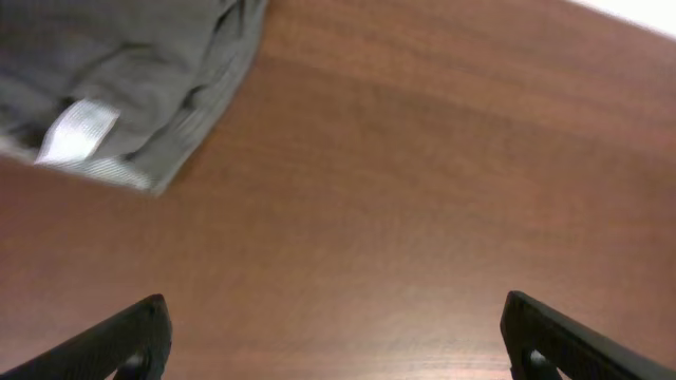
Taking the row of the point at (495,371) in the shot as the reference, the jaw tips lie above it.
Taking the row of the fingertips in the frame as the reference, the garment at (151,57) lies above it.
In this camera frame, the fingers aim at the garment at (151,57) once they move up.
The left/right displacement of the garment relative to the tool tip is 12 cm to the left.
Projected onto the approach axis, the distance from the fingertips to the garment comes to 16 cm.
